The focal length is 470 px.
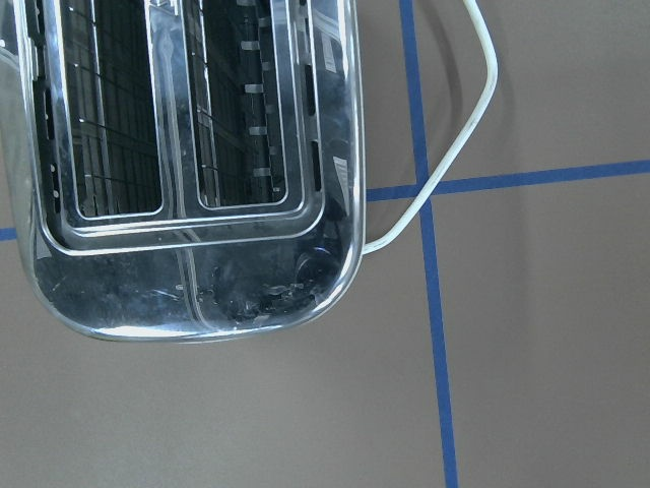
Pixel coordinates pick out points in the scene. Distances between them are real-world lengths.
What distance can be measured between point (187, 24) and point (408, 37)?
220 millimetres

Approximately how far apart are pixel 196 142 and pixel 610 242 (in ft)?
1.07

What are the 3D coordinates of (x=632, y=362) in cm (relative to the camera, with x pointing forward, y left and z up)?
(36.9, -24.1, -9.1)

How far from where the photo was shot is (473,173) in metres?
0.37

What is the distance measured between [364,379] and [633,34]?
339mm

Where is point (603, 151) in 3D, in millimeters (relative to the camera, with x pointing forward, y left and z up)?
(363, -215, 72)

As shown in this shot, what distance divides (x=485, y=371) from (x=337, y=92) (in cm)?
27.3

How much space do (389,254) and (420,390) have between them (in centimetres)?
11.2

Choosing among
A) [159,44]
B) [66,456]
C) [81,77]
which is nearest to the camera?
[159,44]

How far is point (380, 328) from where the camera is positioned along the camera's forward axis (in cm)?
37.8

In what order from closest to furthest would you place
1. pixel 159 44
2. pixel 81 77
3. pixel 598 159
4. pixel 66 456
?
pixel 159 44 → pixel 81 77 → pixel 598 159 → pixel 66 456

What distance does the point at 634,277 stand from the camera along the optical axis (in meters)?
0.36

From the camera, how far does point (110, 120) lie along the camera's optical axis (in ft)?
0.78

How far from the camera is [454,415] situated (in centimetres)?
37.8

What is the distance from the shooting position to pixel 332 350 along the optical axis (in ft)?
1.25

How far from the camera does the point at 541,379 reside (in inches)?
14.69

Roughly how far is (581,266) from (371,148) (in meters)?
0.19

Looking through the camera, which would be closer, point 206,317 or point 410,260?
point 206,317

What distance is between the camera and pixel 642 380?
0.37 meters

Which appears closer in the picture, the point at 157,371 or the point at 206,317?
the point at 206,317

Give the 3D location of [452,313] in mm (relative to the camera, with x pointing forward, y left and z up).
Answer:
(374, -101, -54)

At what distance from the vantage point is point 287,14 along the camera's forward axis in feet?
0.63

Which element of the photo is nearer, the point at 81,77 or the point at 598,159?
the point at 81,77
